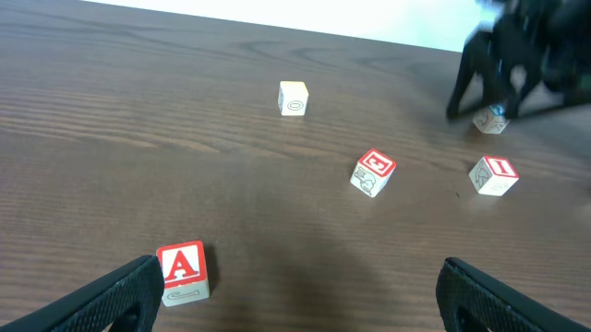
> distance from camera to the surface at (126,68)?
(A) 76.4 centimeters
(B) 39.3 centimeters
(B)
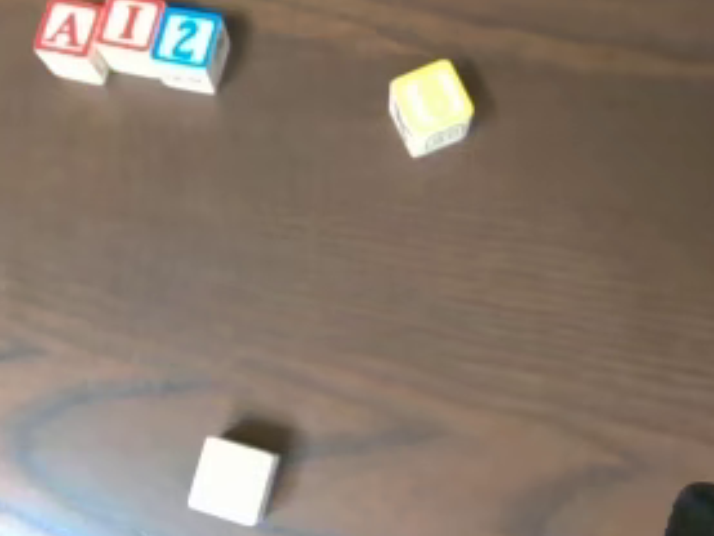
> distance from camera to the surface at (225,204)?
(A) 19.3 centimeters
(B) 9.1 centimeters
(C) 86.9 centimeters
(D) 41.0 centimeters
(D)
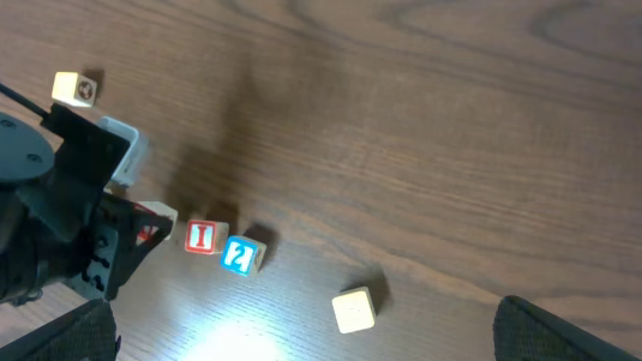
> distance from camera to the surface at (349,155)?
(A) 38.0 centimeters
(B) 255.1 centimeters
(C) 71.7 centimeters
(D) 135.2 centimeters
(A)
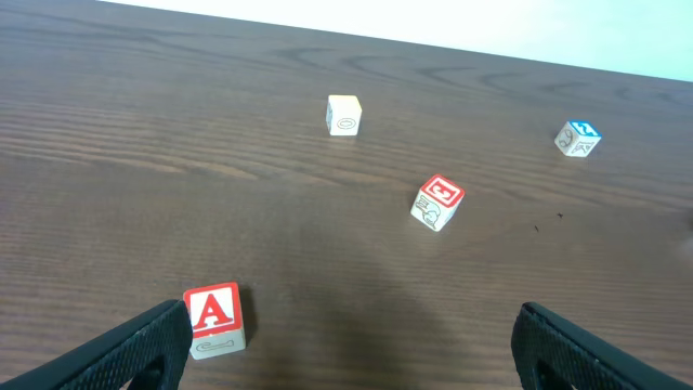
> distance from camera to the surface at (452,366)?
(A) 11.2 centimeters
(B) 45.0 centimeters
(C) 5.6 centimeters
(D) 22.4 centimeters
(D)
